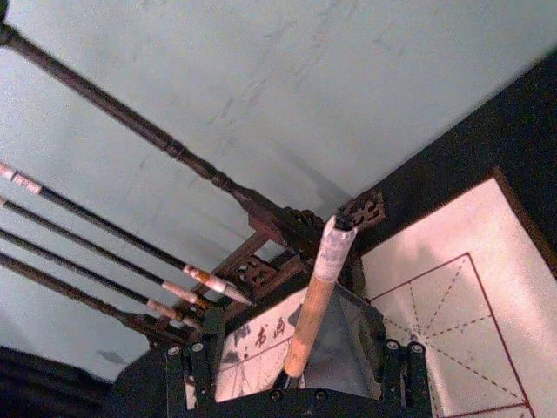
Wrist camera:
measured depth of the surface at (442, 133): 13.7 in.
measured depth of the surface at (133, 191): 17.5 in.
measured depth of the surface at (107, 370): 35.0 in.
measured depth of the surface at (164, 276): 22.3 in.
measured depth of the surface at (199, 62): 12.7 in.
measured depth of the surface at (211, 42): 12.2 in.
